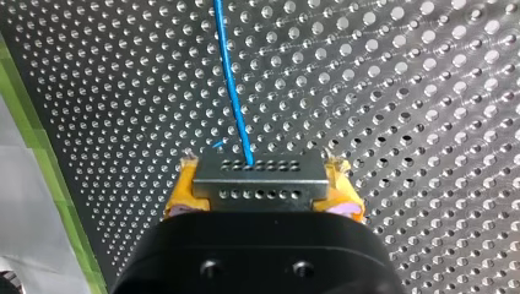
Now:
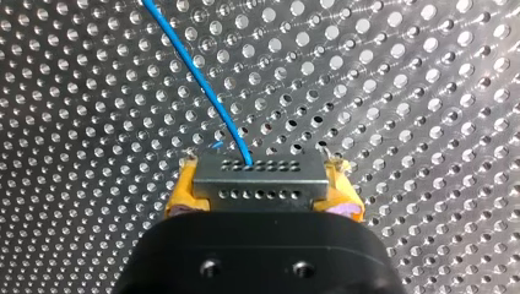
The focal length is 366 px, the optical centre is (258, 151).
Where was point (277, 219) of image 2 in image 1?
on the gripper
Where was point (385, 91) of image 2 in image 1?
[505, 165]
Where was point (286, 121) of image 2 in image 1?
[404, 179]
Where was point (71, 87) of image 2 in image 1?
[213, 130]
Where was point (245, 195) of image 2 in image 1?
moved
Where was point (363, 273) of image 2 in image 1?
on the gripper
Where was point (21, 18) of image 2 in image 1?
[179, 74]
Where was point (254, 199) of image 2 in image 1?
moved
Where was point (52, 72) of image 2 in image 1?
[199, 118]
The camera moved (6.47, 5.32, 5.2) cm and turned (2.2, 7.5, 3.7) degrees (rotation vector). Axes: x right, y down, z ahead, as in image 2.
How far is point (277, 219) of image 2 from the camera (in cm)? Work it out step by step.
Match in image 1: it moves with the camera, so can't triangulate
Depth by eye ≈ 8.6 cm
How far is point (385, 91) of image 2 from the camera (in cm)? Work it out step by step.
Match in image 1: (505, 165)
Lens distortion: small
Corrected for the turn = (505, 165) rotated by (-2.2, -7.5, -3.7) degrees = (442, 164)
Disparity in y = 164 - 91 = 73 px
Pixels from centre = 164 - 151 = 13 px
Depth = (focal length * move down - pixels from centre * move ahead) / disparity = (366 * 5.32 - 13 * 5.2) / 73 = (1947.12 - 67.6) / 73 = 1879.52 / 73 = 25.7 cm
